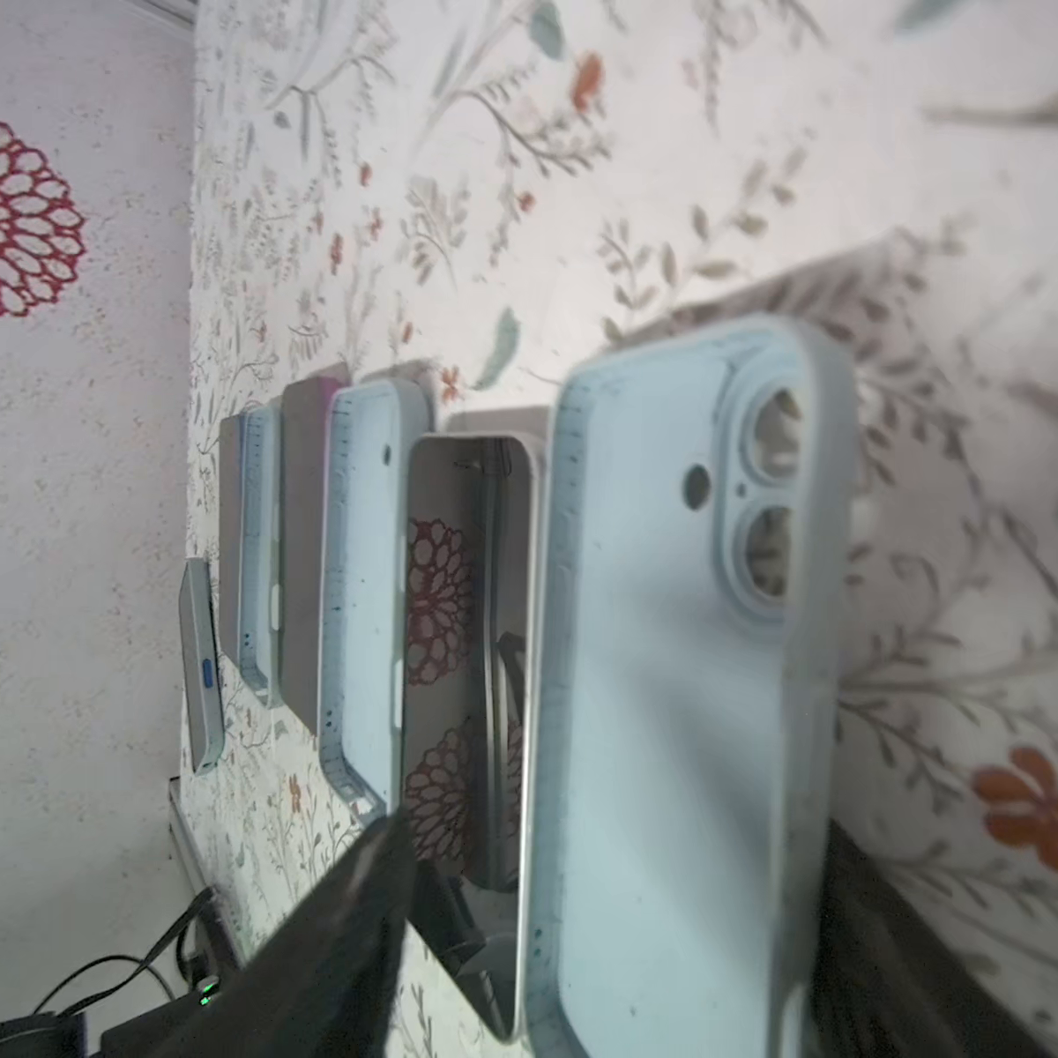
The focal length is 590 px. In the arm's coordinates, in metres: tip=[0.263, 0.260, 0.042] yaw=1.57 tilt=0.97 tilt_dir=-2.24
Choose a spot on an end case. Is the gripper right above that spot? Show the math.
End case: at (681, 685)
Where the gripper would land: (692, 812)
Error right in the image ≈ -0.003 m
Error up in the image ≈ 0.021 m
Image right, in the arm's axes = (cos(yaw), sin(yaw)) = (cos(1.57), sin(1.57)) = (0.001, 1.000)
Image up, in the arm's axes = (-sin(yaw), cos(yaw)) = (-1.000, 0.001)
Move = error right × image right + error up × image up = -0.003 × (0.001, 1.000) + 0.021 × (-1.000, 0.001) = (-0.021, -0.003) m
Target = tip + move = (0.263, 0.260) + (-0.021, -0.003) = (0.242, 0.257) m
Distance to move = √((-0.021)² + (-0.003)²) = 0.021 m
Lined up (within 0.02 m)? 0.021 ≥ 0.02, so no
